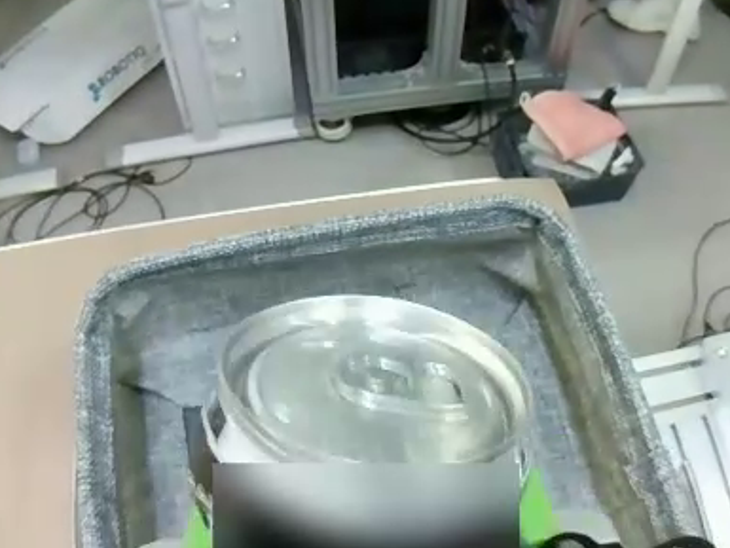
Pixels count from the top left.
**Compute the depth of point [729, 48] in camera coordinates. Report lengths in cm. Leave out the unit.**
187.7

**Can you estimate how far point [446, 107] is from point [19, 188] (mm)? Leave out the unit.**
1081

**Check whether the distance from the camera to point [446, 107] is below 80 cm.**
nope

